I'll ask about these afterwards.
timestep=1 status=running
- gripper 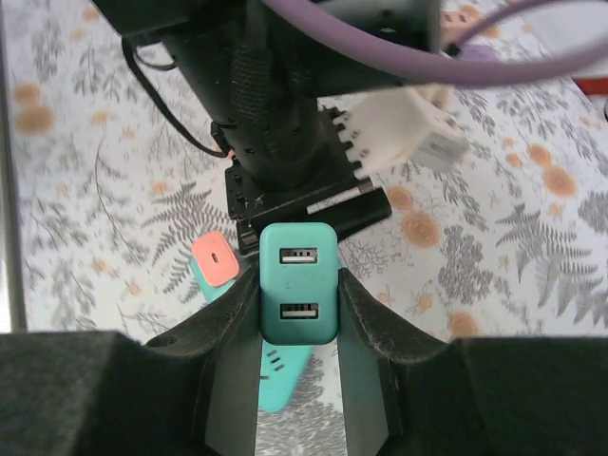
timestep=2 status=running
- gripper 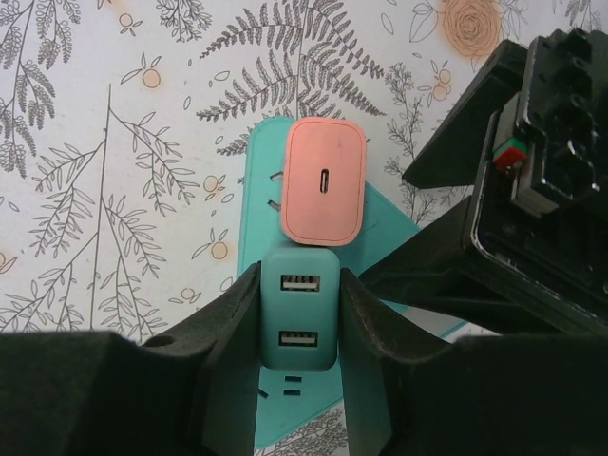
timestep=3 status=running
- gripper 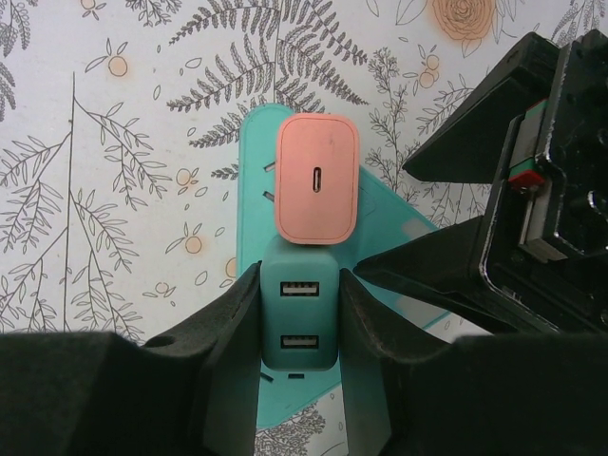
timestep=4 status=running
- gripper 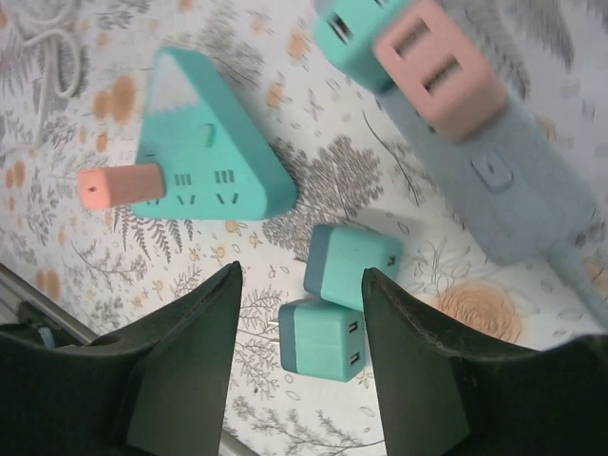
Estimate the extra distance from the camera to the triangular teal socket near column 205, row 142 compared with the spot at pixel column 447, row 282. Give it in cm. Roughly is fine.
4 cm

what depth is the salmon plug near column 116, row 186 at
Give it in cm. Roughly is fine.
25 cm

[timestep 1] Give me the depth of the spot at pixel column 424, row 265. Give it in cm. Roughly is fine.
38 cm

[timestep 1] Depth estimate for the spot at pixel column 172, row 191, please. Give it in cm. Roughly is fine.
39 cm

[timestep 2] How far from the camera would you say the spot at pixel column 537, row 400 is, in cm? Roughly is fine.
3 cm

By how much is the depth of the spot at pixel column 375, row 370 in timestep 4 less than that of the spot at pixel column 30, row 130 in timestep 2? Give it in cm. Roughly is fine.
4 cm

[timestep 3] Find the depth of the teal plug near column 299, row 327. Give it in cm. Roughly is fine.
12 cm

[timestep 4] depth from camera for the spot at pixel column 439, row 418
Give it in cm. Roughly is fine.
6 cm

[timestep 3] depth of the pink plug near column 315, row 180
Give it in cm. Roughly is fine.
12 cm

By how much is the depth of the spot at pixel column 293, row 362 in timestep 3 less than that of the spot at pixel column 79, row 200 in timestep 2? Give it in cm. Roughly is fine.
5 cm

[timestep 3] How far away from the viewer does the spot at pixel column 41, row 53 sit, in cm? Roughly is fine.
16 cm

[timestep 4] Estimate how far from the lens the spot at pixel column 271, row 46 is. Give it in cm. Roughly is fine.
26 cm

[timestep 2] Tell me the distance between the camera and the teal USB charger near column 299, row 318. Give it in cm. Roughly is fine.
12 cm

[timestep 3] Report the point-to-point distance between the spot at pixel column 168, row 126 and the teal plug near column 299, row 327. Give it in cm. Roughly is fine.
12 cm

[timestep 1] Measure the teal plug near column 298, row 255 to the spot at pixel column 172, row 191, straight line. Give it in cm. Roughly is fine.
30 cm

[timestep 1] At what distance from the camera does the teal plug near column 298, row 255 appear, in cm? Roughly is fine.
12 cm

